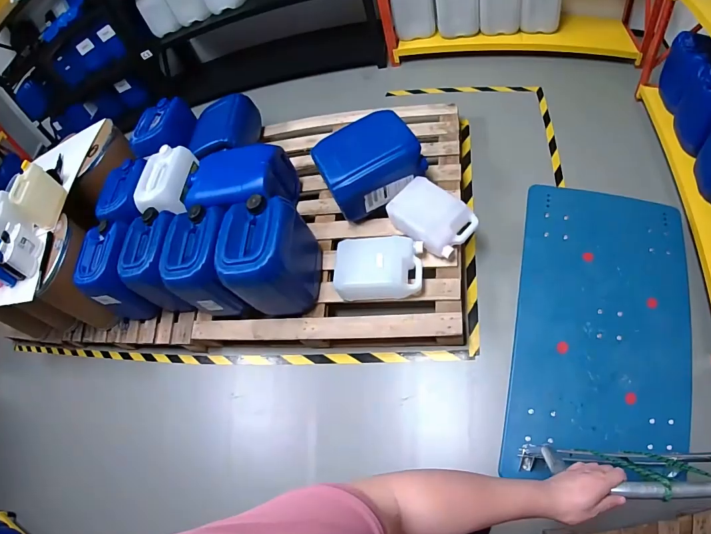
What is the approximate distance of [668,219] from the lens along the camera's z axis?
1.271m

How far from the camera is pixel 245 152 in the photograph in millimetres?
1651

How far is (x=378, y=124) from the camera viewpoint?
1567mm

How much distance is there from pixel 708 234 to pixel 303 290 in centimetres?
164.6

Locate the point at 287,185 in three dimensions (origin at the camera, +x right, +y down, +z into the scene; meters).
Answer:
(-0.280, -0.320, 1.601)

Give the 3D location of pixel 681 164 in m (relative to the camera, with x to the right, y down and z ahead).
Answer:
(1.408, -0.510, 1.371)

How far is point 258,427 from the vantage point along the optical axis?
1.664 meters

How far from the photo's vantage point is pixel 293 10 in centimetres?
208.8

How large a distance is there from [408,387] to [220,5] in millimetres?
2433

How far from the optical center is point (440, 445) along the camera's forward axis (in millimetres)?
1362

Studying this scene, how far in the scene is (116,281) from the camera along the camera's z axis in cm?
156.7

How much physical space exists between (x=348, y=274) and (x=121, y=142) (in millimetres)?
1600

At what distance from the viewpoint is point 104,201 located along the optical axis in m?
1.747

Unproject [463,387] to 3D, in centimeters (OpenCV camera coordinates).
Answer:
(37.6, 43.1, 139.0)

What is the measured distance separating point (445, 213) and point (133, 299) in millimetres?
1404

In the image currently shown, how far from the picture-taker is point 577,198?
139.3 centimetres

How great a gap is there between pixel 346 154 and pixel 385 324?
666mm
